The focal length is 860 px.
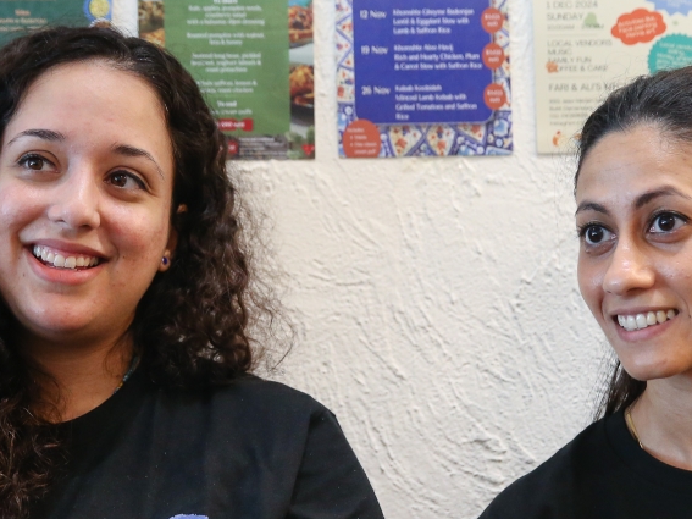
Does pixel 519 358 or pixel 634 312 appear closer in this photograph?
pixel 634 312

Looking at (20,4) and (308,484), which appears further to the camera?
(20,4)

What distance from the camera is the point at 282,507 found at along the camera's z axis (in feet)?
3.47

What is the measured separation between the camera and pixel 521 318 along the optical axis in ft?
4.75

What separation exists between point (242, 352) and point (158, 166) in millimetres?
285

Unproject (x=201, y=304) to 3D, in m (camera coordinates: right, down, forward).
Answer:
(-0.21, 0.07, 1.23)

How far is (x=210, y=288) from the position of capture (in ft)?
4.07

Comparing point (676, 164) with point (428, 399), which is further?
point (428, 399)

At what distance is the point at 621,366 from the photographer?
4.40 ft

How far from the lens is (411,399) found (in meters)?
1.42

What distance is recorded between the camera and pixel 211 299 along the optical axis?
1235 millimetres

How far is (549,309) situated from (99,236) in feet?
2.48

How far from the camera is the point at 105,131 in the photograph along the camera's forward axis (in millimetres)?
1120

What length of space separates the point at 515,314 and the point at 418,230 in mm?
216

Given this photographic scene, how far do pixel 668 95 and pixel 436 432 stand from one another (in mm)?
622

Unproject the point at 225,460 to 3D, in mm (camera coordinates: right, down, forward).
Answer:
(-156, 261, 1096)

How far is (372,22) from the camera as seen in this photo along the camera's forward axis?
148 centimetres

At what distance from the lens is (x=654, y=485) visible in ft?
3.78

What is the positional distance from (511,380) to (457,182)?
13.5 inches

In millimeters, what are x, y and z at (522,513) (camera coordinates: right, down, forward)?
(248, 355, 1193)

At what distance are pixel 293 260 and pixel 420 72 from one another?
1.25 ft
